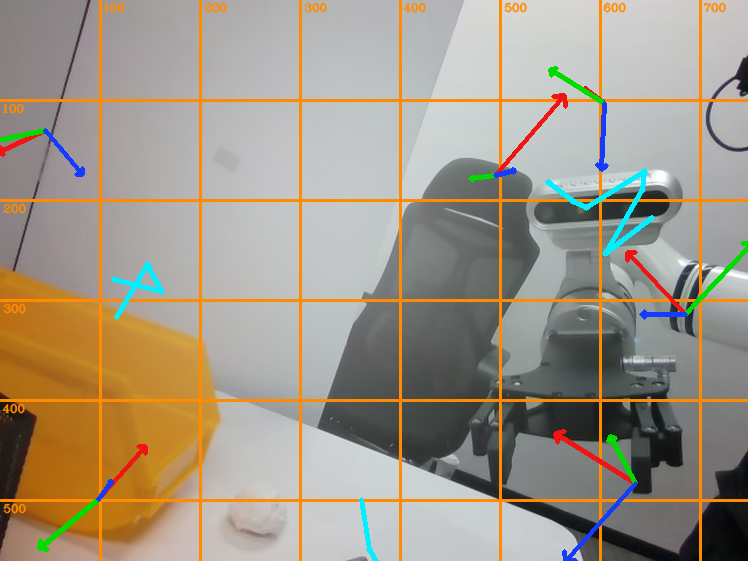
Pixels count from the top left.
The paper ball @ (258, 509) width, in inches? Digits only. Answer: 1.8
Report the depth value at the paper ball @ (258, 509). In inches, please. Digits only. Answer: 21.9
